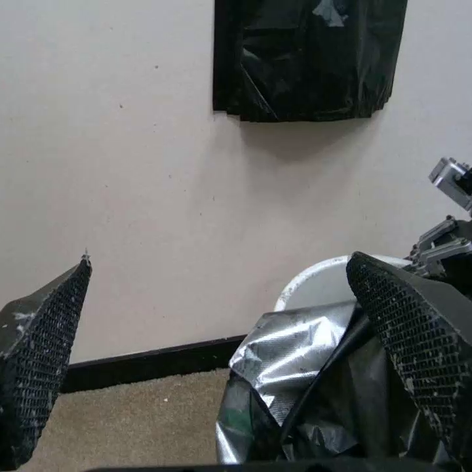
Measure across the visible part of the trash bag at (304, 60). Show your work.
Real size ≈ 30.4 cm
Edges: (214, 60), (396, 60)
Apparent size = 396 − 214 = 182 px
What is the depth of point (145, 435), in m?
0.591
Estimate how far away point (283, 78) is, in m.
0.497
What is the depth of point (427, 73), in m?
0.551
